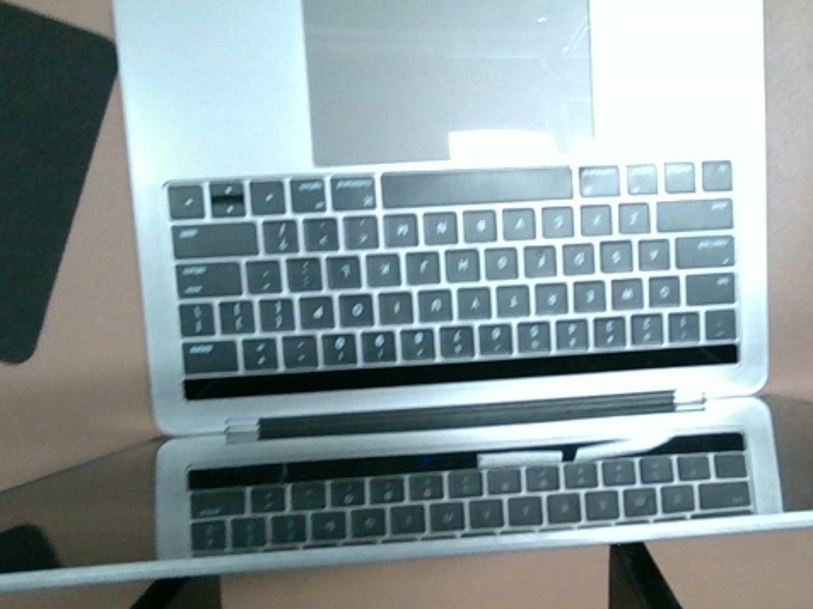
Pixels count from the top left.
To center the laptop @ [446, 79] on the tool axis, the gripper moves 0.4 centimeters right and 15.6 centimeters up.
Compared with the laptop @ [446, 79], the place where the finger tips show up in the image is lower.
